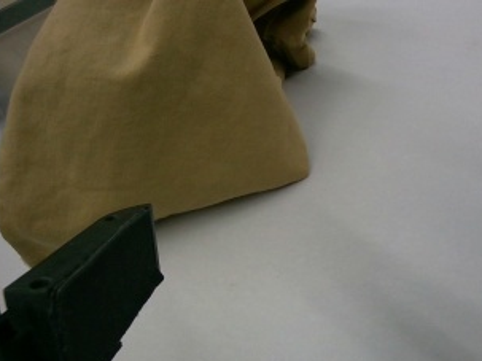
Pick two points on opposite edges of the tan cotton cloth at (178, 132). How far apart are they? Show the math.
Real span ~ 16.1 cm
Edges: (3, 132), (299, 132)
Span in the image = 299 - 3 = 296 px
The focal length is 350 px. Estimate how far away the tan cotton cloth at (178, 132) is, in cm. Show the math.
Depth = focal length * real span / span in the image = 350 * 16.1 / 296 = 19.0 cm
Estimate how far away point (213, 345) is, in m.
0.163
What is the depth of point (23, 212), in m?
0.188
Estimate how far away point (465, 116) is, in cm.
21.2
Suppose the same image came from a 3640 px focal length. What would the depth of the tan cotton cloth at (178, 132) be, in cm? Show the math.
Depth = focal length * real span / span in the image = 3640 * 16.1 / 296 = 198.0 cm
